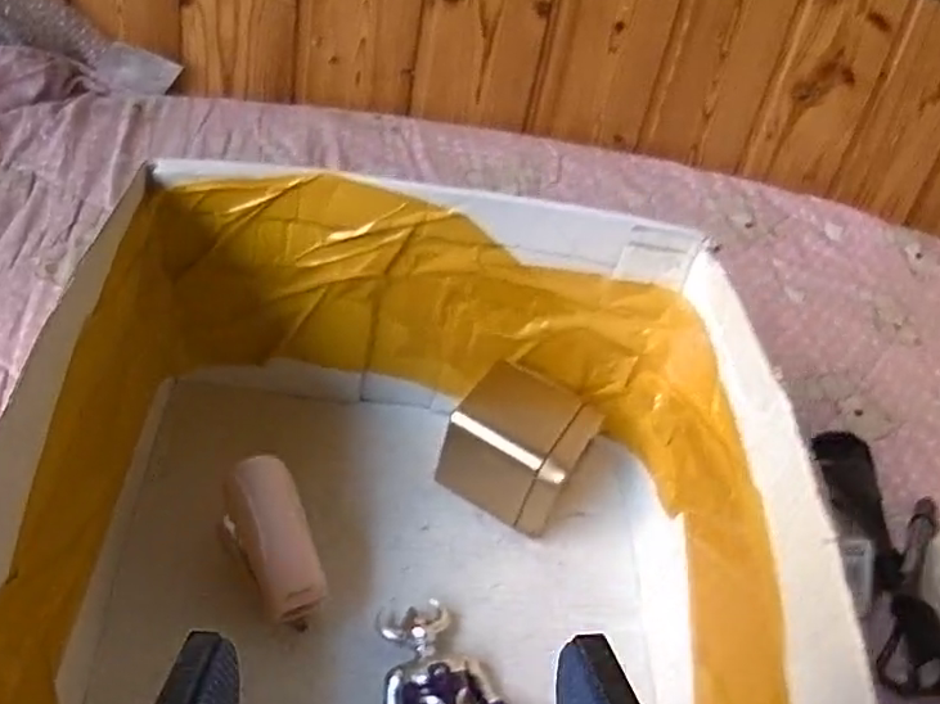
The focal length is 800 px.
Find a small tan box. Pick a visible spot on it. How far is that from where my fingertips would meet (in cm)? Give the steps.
Where the fingertips would meet: at (387, 653), depth ≈ 13.1 cm
Small tan box: at (517, 433), depth ≈ 31.0 cm
Ahead = object depth − fingertip depth = 31.0 − 13.1 = 17.9 cm
Right of the fingertips ≈ 5.1 cm
Down from the fingertips ≈ -4.0 cm
Straight-line distance = √(ahead² + right² + down²) = √(17.9² + 5.1² + (-4.0)²) = 19.0 cm
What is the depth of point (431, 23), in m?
0.521
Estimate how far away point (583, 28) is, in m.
0.512
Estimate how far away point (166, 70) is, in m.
0.544
